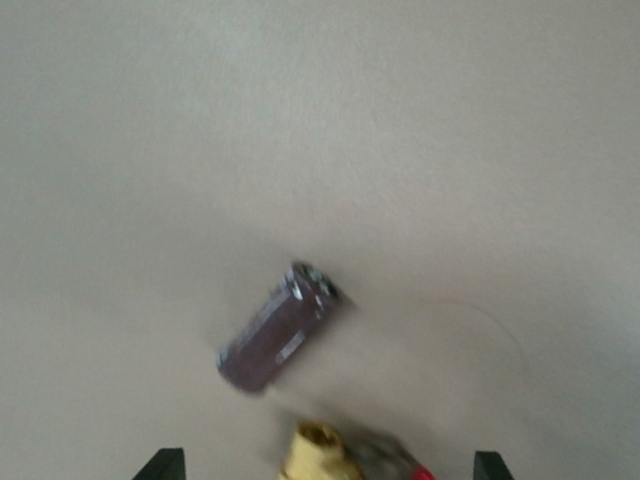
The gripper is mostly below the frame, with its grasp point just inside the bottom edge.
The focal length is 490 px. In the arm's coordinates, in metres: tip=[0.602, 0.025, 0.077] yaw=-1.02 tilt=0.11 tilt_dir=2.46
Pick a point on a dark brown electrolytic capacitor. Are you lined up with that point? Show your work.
Dark brown electrolytic capacitor: at (301, 305)
Going straight down, the gripper lands at: (356, 395)
Error right in the image ≈ -0.021 m
Error up in the image ≈ 0.049 m
Image right, in the arm's axes = (cos(yaw), sin(yaw)) = (cos(-1.02), sin(-1.02)) = (0.523, -0.852)
Image up, in the arm's axes = (-sin(yaw), cos(yaw)) = (0.852, 0.523)
Move = error right · image right + error up · image up = -0.021 · (0.523, -0.852) + 0.049 · (0.852, 0.523) = (0.031, 0.044) m
New position = tip + move = (0.602, 0.025) + (0.031, 0.044) = (0.633, 0.069) m
Length of the move = √(0.031² + 0.044²) = 0.054 m
Lined up (within 0.02 m)? 0.054 ≥ 0.02, so no
